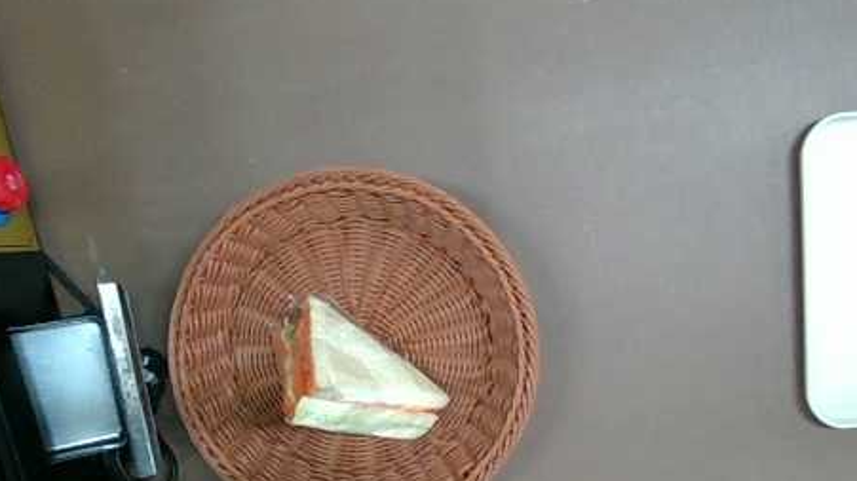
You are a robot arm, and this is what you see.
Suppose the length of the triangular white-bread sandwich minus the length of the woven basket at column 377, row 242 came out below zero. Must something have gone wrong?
no

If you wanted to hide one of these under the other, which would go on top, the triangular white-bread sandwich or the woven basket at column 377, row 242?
the woven basket

